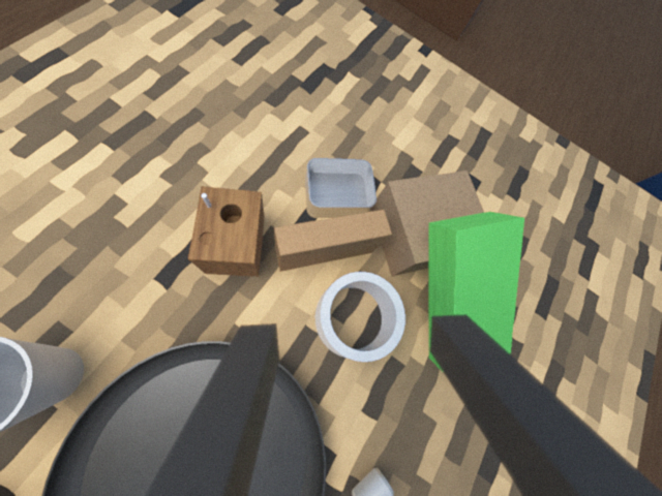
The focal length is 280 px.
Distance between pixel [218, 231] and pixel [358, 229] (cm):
14.6
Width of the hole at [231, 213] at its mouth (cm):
2.3
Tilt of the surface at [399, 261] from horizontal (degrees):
90
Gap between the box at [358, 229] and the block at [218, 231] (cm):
1.7
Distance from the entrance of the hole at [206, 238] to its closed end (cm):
0.3
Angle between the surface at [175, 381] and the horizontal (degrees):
0
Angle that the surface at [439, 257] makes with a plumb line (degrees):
0
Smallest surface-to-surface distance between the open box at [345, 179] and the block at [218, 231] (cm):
5.8
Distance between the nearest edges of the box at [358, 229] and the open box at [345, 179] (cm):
2.2
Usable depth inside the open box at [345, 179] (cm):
3.3
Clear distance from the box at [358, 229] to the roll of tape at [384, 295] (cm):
2.8
